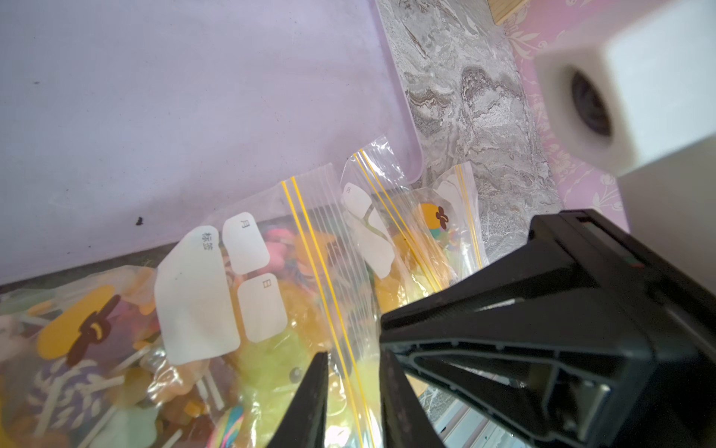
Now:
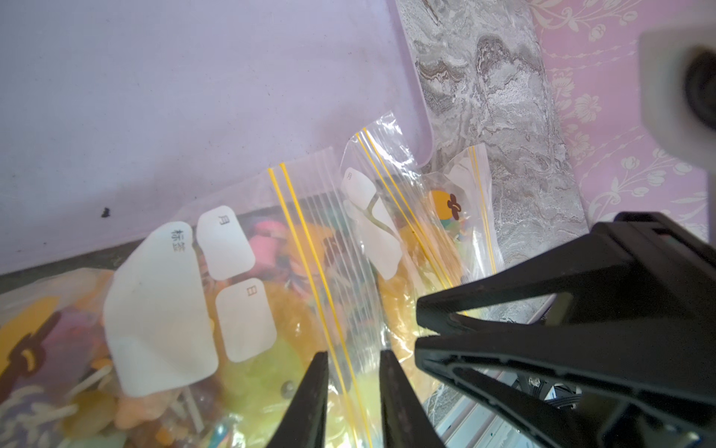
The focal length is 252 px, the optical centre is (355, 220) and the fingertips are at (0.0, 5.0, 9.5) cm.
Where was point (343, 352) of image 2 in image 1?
[345, 342]
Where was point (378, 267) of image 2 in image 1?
[374, 267]
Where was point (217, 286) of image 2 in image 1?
[239, 279]
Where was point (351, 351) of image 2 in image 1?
[351, 342]
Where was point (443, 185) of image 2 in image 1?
[432, 199]
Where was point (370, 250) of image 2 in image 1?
[367, 253]
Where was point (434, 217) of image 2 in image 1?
[424, 227]
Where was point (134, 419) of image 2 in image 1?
[167, 393]
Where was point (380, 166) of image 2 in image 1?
[375, 182]
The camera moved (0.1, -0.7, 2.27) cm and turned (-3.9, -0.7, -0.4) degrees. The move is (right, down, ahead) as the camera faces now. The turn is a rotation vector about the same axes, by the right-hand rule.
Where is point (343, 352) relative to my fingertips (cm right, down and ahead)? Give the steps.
In image 1: (345, 342)
Lens distortion: small
With the camera's turn undone = (345, 342) rotated by (3.9, 0.7, 0.4) degrees = (348, 321)
Parallax in y = 321 − 352 = -31 px
Pixels from centre = 321 − 220 = 101 px
Depth = (focal length × move down − pixels from centre × move ahead) ÷ parallax = (252 × (-0.7) − 101 × 2.27) ÷ (-31) = (-176.4 − 229.27) ÷ (-31) = -405.67 ÷ (-31) = 13.1 cm
Right of the camera ≈ -0.6 cm
Down from the camera ≈ 6.4 cm
Offset = (right, down, depth) − fingertips = (-0.6, 6.4, 13.1) − (0.0, 5.0, 9.5) = (-0.6, 1.4, 3.6) cm
Between the fingers? no
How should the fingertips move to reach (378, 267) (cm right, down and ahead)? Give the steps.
In image 1: (374, 267)
Lens distortion: small
With the camera's turn undone = (374, 267) rotated by (3.9, 0.7, 0.4) degrees = (377, 250)
Parallax in y = 250 − 267 = -17 px
Pixels from centre = 250 − 220 = 30 px
Depth = (focal length × move down − pixels from centre × move ahead) ÷ parallax = (252 × (-0.7) − 30 × 2.27) ÷ (-17) = (-176.4 − 68.1) ÷ (-17) = -244.5 ÷ (-17) = 14.4 cm
Right of the camera ≈ 1.3 cm
Down from the camera ≈ 2.5 cm
Offset = (right, down, depth) − fingertips = (1.3, 2.5, 14.4) − (0.0, 5.0, 9.5) = (1.3, -2.5, 4.9) cm
Between the fingers? no
